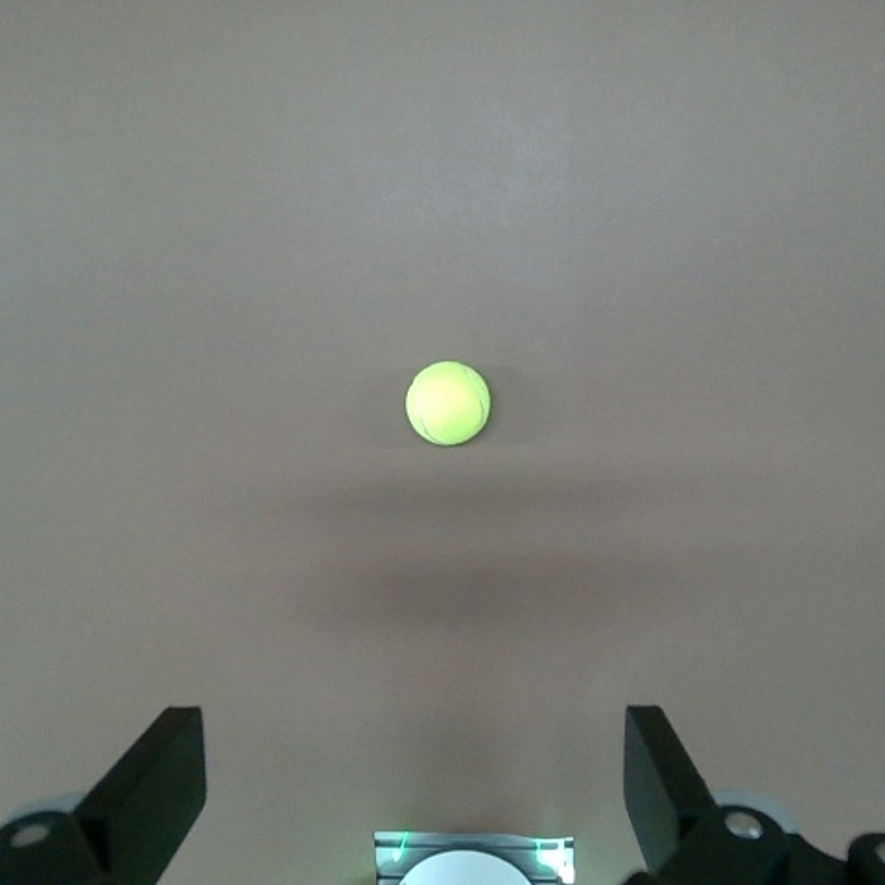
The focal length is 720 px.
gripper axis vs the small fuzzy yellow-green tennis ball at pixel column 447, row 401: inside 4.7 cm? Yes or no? no
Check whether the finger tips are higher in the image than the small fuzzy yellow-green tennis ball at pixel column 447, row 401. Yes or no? no
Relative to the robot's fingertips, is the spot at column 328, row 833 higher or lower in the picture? lower
